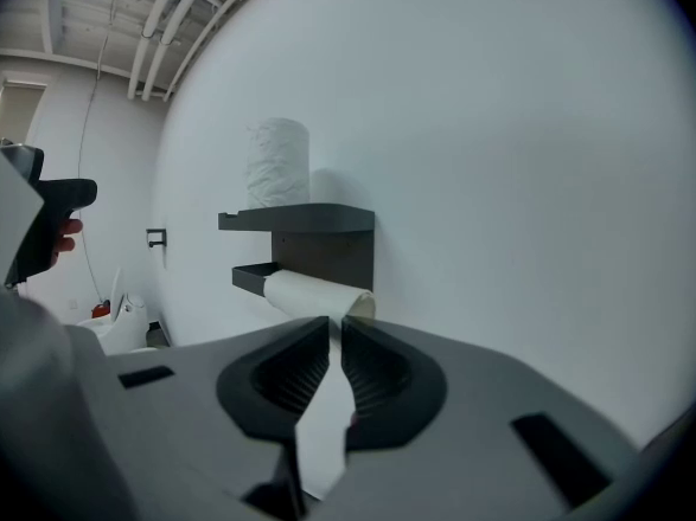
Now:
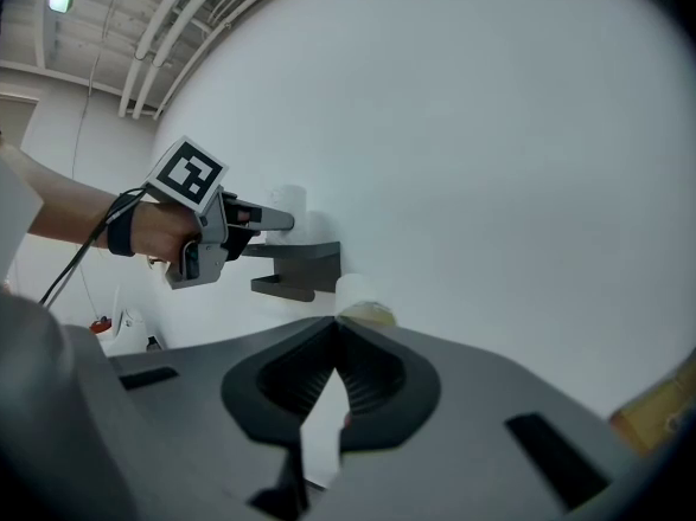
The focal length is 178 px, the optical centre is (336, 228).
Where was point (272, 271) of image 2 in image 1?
[269, 255]
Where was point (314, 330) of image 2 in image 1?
on the gripper
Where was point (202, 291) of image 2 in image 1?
[194, 280]
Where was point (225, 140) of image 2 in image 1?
[226, 101]
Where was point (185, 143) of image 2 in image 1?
moved
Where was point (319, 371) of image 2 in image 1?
on the gripper
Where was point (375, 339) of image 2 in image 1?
on the gripper
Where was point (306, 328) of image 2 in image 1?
on the gripper
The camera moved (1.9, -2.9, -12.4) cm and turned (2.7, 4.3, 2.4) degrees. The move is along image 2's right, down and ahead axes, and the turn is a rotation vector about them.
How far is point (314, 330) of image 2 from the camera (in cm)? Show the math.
In image 1: it moves with the camera, so can't triangulate
Depth ≈ 8.4 cm
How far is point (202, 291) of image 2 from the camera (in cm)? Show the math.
In image 1: (194, 280)
Lens distortion: too large to triangulate
Depth ≈ 55.6 cm
